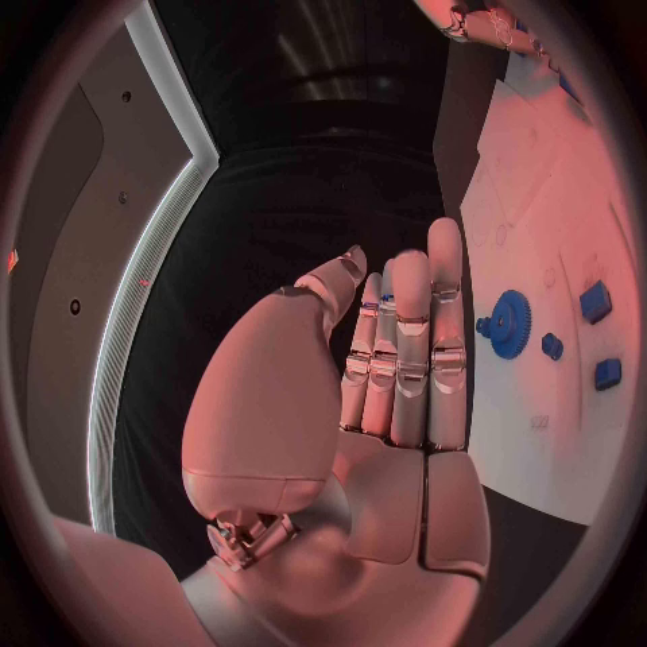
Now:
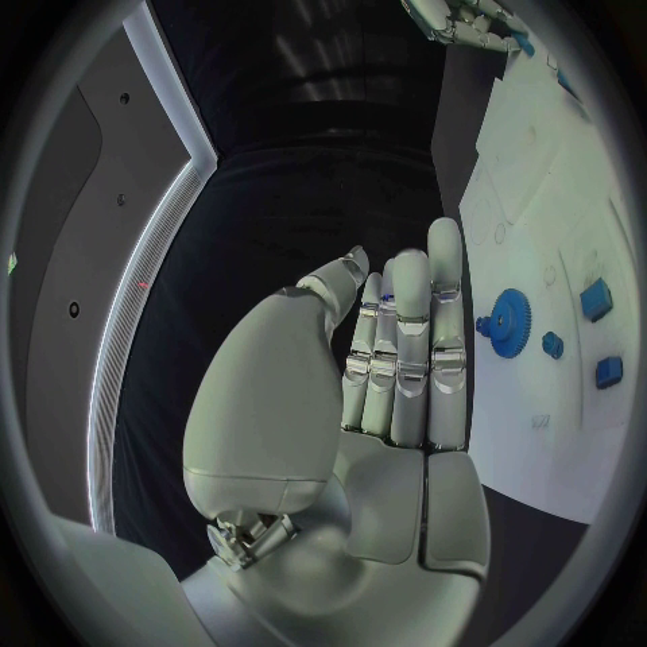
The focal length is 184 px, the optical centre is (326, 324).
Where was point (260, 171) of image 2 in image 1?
[262, 170]
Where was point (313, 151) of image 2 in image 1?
[314, 150]
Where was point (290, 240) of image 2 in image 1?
[291, 239]
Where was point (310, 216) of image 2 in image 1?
[311, 215]
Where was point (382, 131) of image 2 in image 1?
[383, 131]
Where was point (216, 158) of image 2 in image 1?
[217, 156]
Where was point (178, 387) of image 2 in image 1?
[178, 385]
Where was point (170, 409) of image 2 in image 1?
[170, 406]
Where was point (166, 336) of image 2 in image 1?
[167, 334]
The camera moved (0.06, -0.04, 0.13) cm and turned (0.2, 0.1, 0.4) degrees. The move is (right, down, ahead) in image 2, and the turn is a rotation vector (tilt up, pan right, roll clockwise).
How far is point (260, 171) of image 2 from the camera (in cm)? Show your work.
In image 1: (262, 170)
Lens distortion: too large to triangulate
Depth ≈ 102.1 cm
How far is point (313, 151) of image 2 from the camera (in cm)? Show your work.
In image 1: (314, 150)
Lens distortion: too large to triangulate
Depth ≈ 97.3 cm
